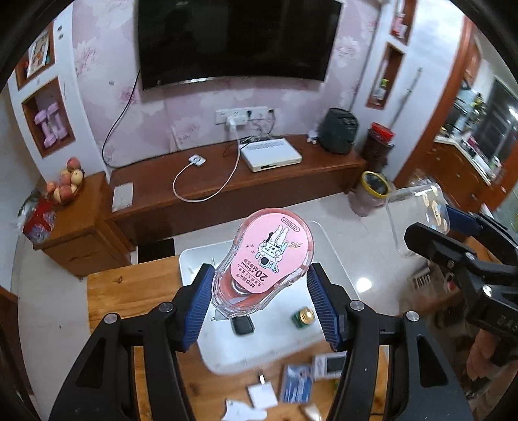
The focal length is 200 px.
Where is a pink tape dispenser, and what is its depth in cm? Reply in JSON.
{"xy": [270, 253], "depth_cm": 10.0}
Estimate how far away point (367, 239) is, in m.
1.317
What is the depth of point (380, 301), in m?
1.036
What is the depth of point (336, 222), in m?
1.383
